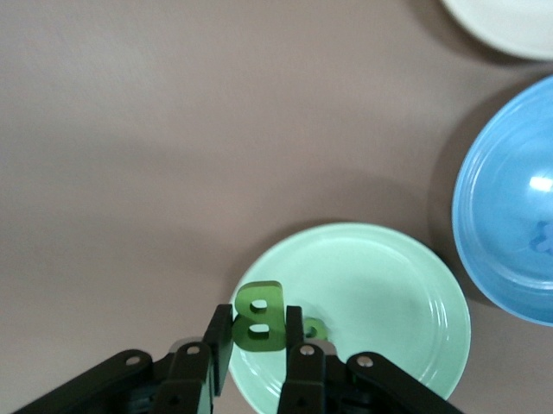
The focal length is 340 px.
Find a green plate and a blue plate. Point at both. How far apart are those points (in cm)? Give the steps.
Green plate: pixel (386, 297), depth ≈ 28.5 cm
Blue plate: pixel (504, 187), depth ≈ 26.5 cm
Offset in the image plane ≈ 12.8 cm
Depth offset = 28.5 - 26.5 = 2.0 cm
Total distance = √(offset in the image plane² + depth offset²) = √(12.8² + 2.0²) = 13.0 cm
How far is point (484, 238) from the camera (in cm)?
26.8
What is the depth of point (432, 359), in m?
0.286
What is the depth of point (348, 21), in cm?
25.4
